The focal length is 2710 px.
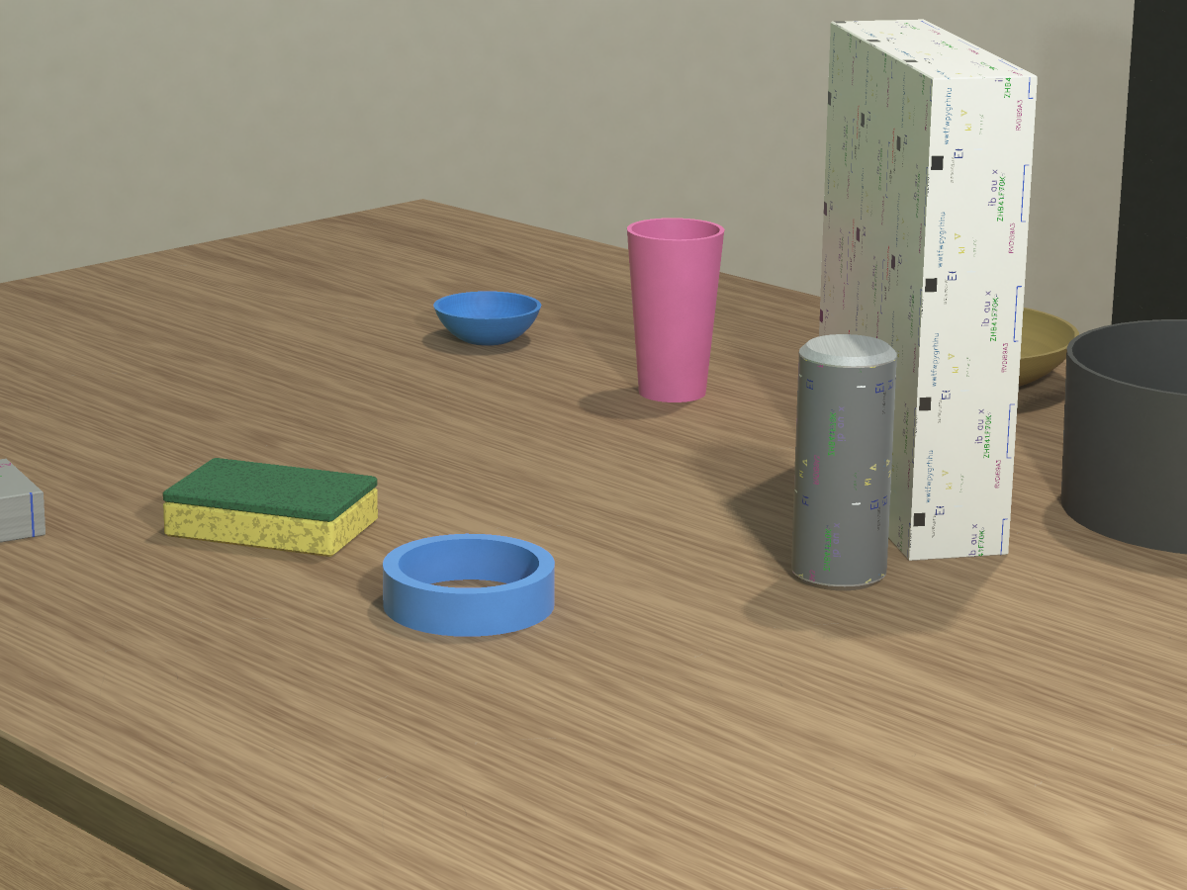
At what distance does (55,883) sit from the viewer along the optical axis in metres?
3.052

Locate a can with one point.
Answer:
(843, 461)

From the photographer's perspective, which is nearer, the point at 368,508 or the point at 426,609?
the point at 426,609

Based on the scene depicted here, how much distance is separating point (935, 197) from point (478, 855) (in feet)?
1.606

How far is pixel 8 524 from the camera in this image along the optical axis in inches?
61.08

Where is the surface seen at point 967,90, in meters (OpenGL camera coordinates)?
(0.201, 0.191, -1.460)

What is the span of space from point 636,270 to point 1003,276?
367mm

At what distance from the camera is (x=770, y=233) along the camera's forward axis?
4708 mm

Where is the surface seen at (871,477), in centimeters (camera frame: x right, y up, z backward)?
(15.1, -1.7, -147.3)

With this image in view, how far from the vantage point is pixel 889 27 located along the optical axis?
1.615 metres

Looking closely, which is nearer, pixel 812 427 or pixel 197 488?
pixel 812 427

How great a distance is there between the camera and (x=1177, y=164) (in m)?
2.908

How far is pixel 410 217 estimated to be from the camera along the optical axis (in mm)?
2338

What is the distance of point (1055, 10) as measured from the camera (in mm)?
4708

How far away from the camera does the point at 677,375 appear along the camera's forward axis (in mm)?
1819

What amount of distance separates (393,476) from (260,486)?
0.126 meters

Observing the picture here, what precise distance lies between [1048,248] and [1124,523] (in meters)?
3.335

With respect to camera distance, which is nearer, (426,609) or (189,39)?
(426,609)
